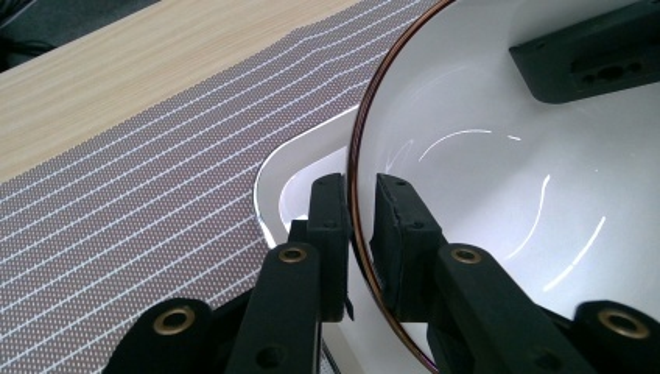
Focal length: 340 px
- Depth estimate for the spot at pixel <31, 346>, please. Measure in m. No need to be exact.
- 0.15m or so.
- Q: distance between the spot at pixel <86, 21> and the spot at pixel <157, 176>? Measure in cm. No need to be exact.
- Approximately 153cm.
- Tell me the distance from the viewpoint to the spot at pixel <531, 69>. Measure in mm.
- Looks like 97mm.
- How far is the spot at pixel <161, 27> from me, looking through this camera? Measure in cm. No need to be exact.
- 24cm.
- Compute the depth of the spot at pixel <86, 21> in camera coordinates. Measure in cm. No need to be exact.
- Estimated at 129cm.
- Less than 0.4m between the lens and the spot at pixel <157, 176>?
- yes
